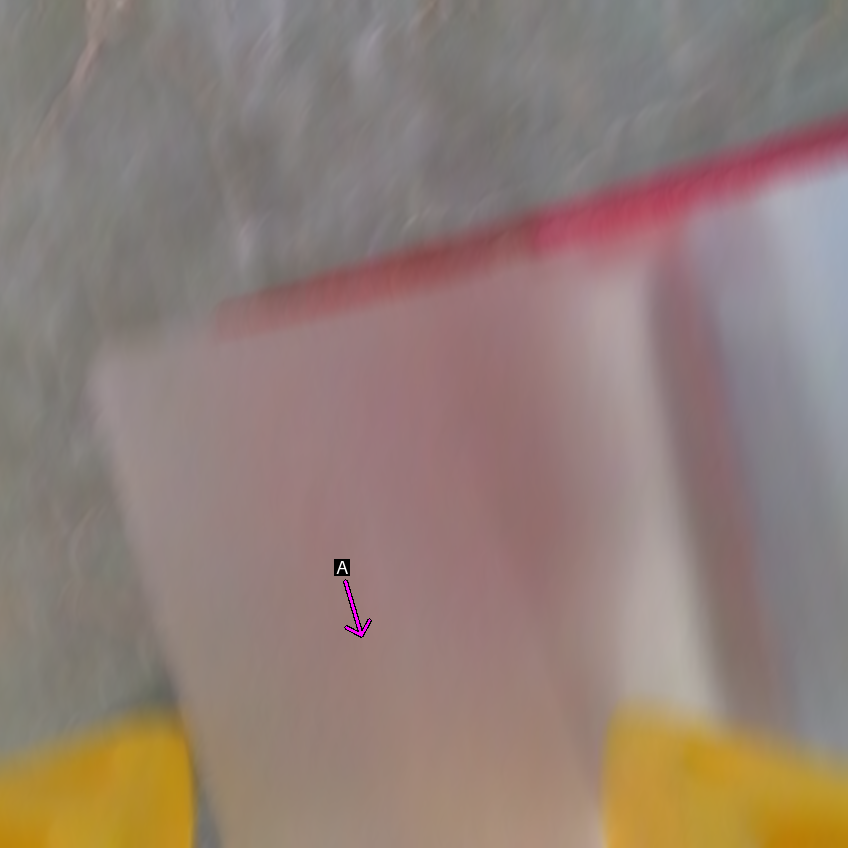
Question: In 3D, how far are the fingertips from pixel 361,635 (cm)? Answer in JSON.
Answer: {"estimate_cm": 5.4}

